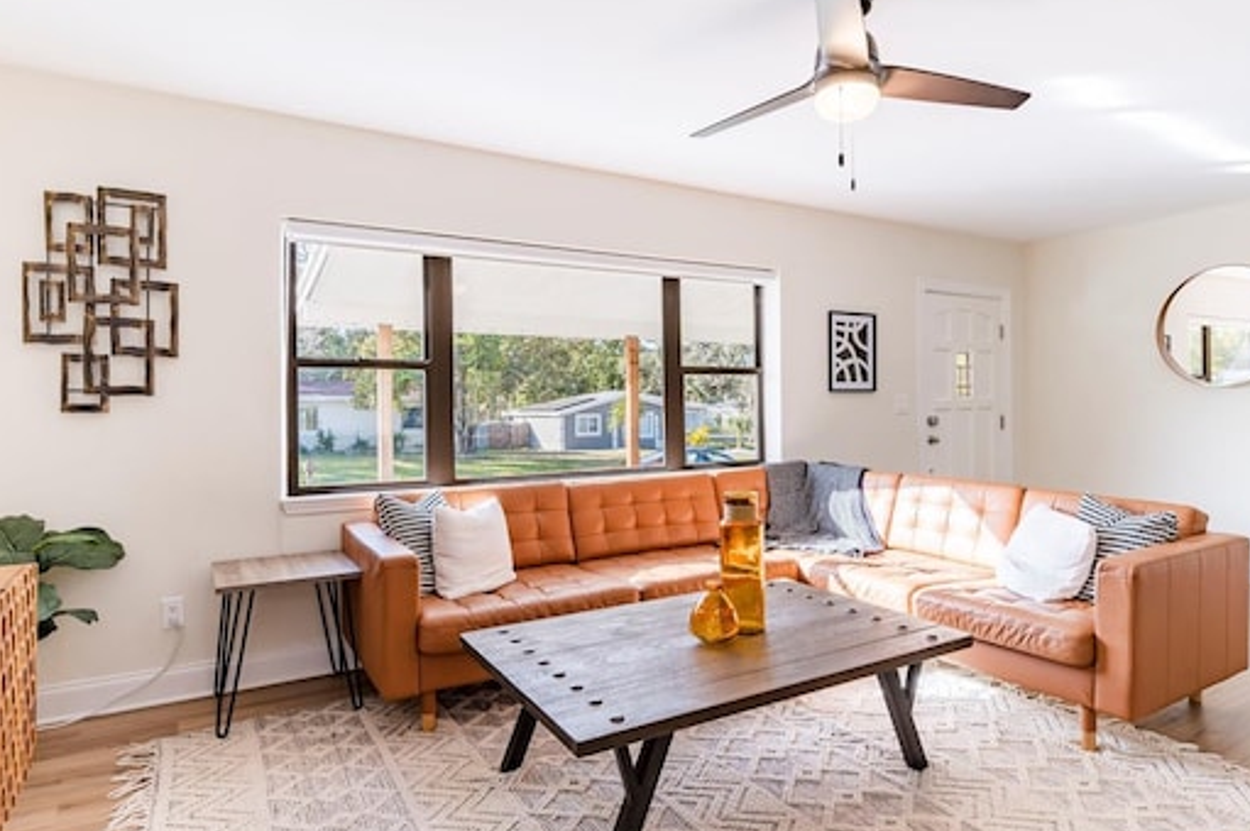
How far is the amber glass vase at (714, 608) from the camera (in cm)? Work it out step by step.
Endpoints: (714, 580), (714, 644)
Actual size ≈ 18.7 cm
Size in the image = 644 - 580 = 64 px
Focal length ≈ 760 px
Depth = focal length × actual size / size in the image = 760 × 18.7 / 64 = 222.1 cm
